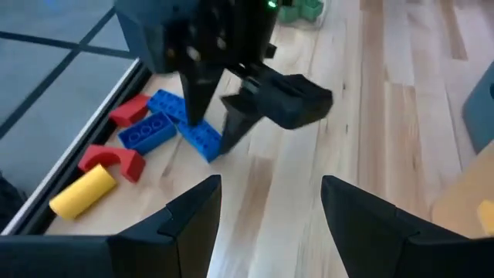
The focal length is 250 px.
Measured sideways from the fingers, the position of the yellow cylinder is 20 cm left.
The small blue block at x=153, y=130 lies roughly 25 cm from the fingertips.
For the arm to point straight at the yellow cylinder, its up/down shift in the gripper's own frame is 10 cm down.
The Euclidean distance from the gripper fingertips to the red arch block at x=105, y=155 is 26 cm.
